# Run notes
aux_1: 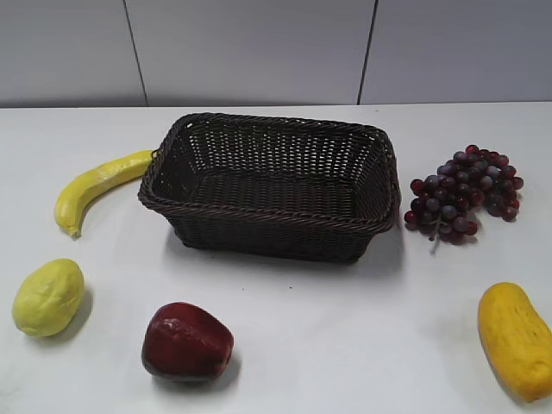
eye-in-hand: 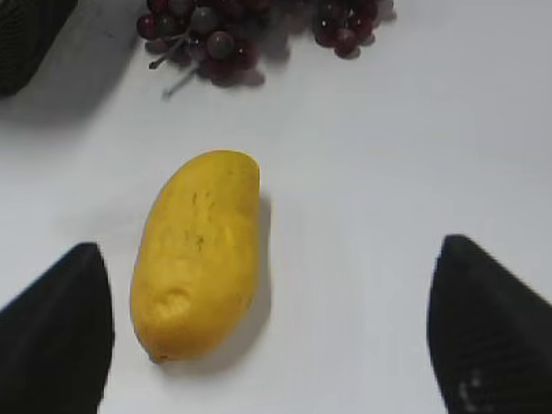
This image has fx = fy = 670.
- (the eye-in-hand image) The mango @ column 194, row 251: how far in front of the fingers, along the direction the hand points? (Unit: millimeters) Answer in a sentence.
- Along the tool axis, the mango @ column 194, row 251 sits beyond the tool tip by 177 millimeters.
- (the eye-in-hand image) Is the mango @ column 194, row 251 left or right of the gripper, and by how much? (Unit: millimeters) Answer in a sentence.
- Seen from the wrist camera, the mango @ column 194, row 251 is offset from the fingertips by 36 millimeters left.
